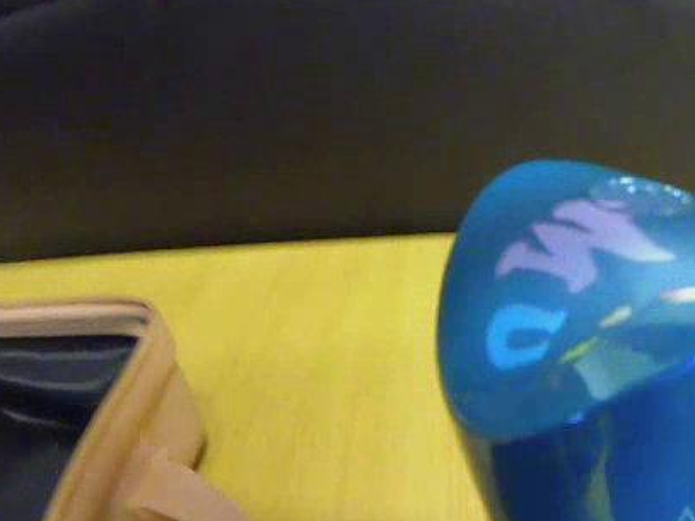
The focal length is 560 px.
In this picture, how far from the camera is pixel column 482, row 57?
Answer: approx. 347 millimeters
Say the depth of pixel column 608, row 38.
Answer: approx. 320 millimeters
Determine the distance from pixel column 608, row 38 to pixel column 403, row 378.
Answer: approx. 282 millimeters
